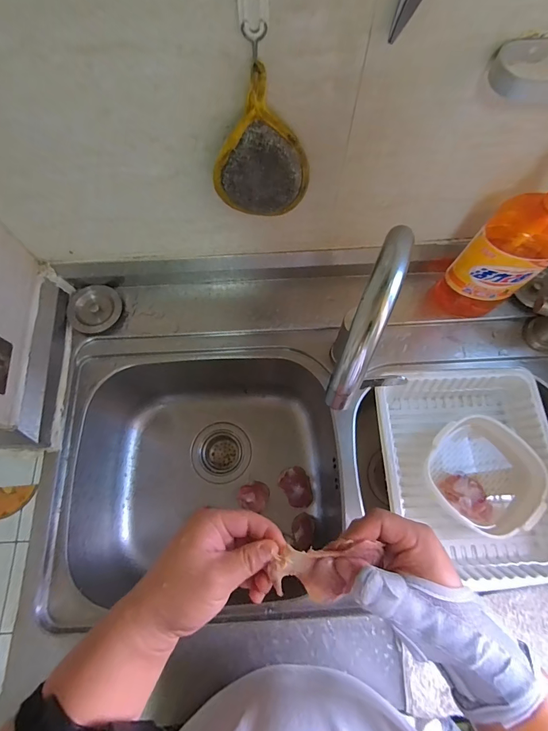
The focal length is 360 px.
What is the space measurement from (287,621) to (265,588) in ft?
0.713

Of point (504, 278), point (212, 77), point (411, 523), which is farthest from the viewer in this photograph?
point (504, 278)

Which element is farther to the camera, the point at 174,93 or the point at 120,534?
the point at 120,534

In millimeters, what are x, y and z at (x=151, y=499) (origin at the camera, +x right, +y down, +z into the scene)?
(-230, 253, 685)

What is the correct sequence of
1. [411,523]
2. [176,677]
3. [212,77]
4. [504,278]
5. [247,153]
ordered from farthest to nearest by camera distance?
[504,278] → [176,677] → [247,153] → [212,77] → [411,523]

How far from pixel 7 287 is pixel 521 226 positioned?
25.70 inches

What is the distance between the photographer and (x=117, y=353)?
57.7 cm

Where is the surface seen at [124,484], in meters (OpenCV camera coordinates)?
(-0.270, 0.215, 0.658)

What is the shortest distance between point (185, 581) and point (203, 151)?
42.0cm

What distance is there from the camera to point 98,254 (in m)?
0.546

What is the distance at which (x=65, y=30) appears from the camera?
294 millimetres

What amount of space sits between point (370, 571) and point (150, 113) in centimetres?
44.9

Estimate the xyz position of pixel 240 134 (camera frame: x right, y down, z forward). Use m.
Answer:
(-0.033, -0.228, 0.360)

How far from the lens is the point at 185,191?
45.9 cm

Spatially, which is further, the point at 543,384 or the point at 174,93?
the point at 543,384

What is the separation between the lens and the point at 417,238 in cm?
55.5

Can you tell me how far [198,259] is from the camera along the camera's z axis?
1.855 feet

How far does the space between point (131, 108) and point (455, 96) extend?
316 mm

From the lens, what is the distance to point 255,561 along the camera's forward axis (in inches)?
11.10

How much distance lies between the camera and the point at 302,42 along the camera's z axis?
12.25 inches

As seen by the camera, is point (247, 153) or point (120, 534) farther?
point (120, 534)

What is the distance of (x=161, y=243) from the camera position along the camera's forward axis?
533 millimetres

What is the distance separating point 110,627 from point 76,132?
0.446m
